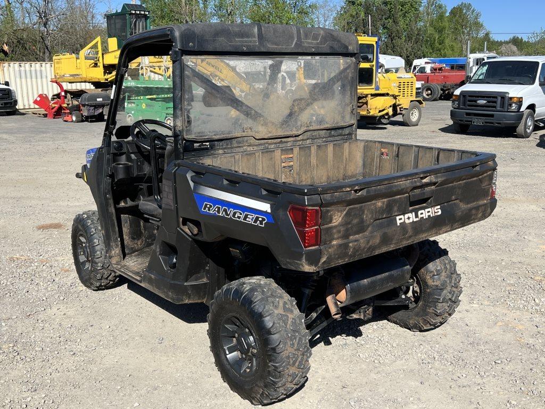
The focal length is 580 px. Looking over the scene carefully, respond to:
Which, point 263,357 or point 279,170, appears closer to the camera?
point 263,357

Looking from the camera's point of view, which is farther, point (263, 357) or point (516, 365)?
point (516, 365)

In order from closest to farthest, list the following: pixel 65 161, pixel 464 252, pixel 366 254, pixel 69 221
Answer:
pixel 366 254
pixel 464 252
pixel 69 221
pixel 65 161

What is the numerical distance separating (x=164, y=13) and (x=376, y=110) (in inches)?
1093

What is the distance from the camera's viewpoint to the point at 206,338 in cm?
447

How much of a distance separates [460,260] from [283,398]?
10.9ft

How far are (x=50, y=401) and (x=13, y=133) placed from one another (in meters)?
16.2

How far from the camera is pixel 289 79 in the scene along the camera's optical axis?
448cm

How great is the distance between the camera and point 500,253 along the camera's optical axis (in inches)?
252

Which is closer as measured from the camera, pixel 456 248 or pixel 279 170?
pixel 279 170

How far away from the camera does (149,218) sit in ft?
15.6

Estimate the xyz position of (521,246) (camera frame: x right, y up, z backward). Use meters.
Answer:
(2.86, -0.48, -6.65)

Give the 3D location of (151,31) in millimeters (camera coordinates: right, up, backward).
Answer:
(-835, 1200, -4008)

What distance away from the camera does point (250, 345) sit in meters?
3.62

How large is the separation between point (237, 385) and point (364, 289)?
102cm

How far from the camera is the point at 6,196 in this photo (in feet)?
30.2

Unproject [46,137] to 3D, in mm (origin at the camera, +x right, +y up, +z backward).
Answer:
(-6691, 1994, -17141)

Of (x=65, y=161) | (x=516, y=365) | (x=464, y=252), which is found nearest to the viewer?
(x=516, y=365)

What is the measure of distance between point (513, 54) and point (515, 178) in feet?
228

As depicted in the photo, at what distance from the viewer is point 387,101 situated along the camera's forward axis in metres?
17.5

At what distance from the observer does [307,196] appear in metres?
3.09

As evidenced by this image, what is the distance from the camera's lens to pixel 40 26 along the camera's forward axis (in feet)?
121

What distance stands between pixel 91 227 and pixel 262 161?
175 cm
